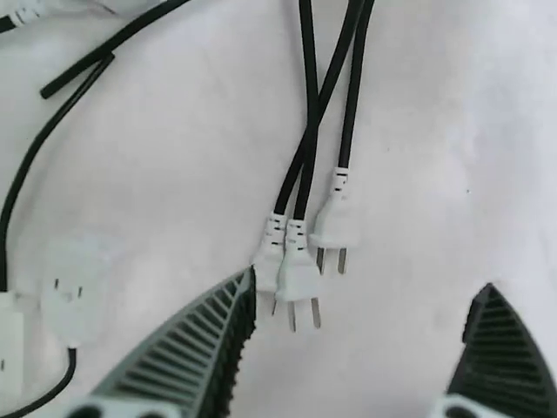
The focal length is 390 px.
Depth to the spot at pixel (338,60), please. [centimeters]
15.6
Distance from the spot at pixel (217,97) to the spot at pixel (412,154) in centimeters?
8.7
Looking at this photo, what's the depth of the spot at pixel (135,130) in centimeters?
16.8
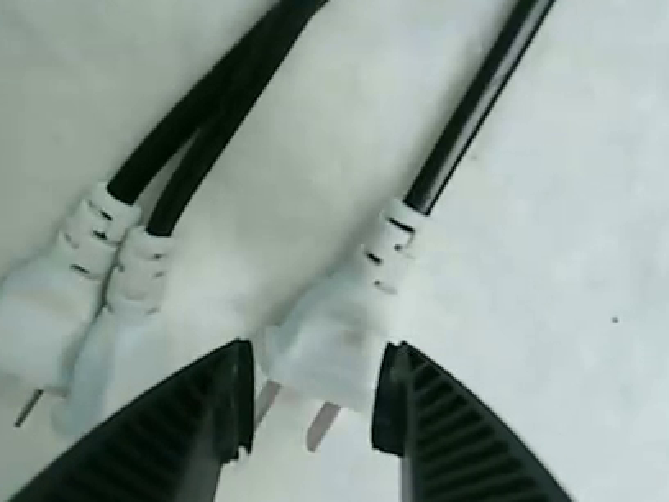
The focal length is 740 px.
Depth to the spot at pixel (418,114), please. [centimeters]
12.4
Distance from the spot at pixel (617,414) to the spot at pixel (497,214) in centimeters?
5.4
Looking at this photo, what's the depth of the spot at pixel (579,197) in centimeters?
13.2
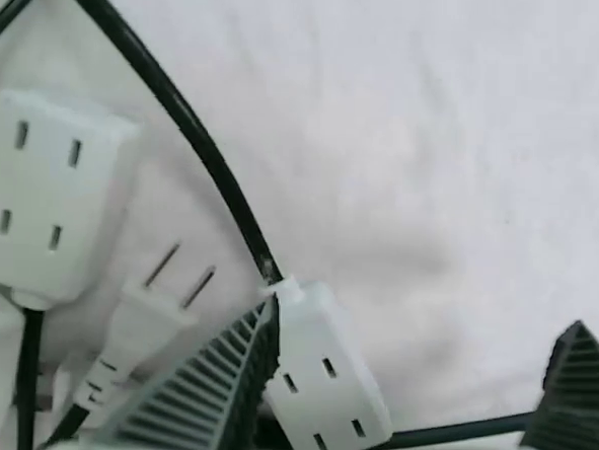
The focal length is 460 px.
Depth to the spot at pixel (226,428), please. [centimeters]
8.6
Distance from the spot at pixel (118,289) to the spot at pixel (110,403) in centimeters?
3.6
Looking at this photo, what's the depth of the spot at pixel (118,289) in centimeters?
13.0
